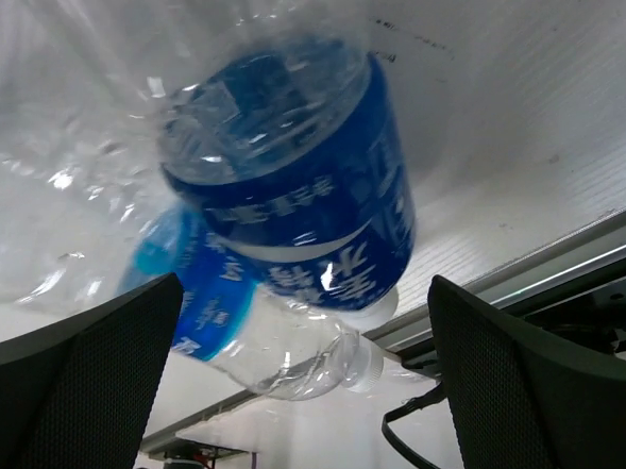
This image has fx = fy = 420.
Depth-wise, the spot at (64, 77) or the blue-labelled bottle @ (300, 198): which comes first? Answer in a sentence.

Of the spot at (64, 77) and the blue-labelled bottle @ (300, 198), the camera is closer to the blue-labelled bottle @ (300, 198).

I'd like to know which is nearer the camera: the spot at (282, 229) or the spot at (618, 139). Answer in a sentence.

In the comparison between the spot at (282, 229) and the spot at (618, 139), the closer to the camera is the spot at (282, 229).

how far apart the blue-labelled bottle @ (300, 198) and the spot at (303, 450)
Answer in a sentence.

The blue-labelled bottle @ (300, 198) and the spot at (303, 450) sit about 55.2 centimeters from each other.

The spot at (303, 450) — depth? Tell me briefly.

The depth of the spot at (303, 450) is 57.2 centimeters.

